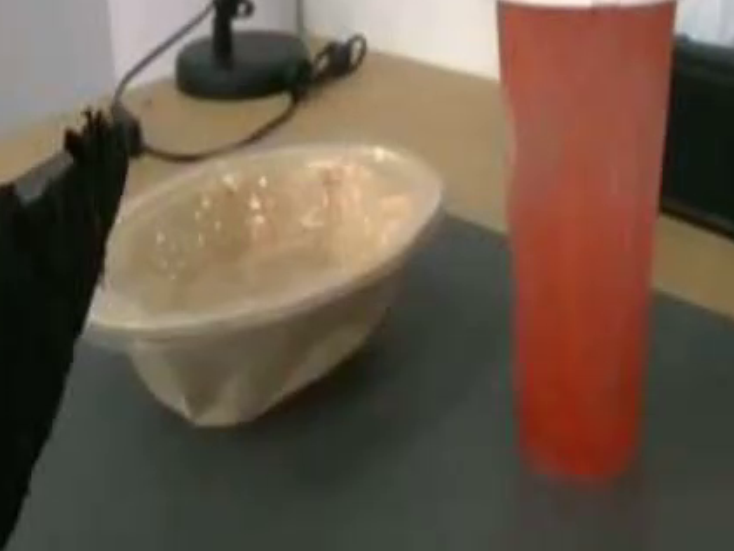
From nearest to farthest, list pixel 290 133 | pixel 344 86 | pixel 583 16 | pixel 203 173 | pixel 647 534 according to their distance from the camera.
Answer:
pixel 583 16 → pixel 647 534 → pixel 203 173 → pixel 290 133 → pixel 344 86

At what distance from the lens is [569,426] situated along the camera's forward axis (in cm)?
38.7

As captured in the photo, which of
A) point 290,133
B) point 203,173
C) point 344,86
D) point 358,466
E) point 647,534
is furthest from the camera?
point 344,86

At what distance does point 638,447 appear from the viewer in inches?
16.48

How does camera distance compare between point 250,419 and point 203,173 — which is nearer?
point 250,419

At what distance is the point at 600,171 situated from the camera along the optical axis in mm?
340

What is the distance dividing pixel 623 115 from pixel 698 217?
0.311m

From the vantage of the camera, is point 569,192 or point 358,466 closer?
point 569,192

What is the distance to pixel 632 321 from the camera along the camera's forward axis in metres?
0.372

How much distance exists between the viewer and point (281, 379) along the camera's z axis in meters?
0.433

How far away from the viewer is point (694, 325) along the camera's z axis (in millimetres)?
503

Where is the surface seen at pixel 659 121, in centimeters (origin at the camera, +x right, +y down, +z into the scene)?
(12.3, -4.8, 34.6)

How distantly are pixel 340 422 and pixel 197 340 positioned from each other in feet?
0.315

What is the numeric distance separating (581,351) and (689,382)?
12.0 cm

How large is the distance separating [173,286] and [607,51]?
25.6cm

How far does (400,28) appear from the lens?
1.001 metres

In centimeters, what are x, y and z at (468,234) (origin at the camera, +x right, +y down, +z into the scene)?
(7.4, -2.3, 61.1)

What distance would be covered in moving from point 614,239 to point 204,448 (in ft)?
0.700

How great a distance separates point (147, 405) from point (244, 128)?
1.242ft

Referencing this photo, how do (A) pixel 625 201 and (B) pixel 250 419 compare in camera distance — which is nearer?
(A) pixel 625 201

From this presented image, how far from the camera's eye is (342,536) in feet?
1.250

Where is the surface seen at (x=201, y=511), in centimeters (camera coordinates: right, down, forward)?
(-7.4, 7.9, 39.7)

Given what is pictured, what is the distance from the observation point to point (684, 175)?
2.002 feet
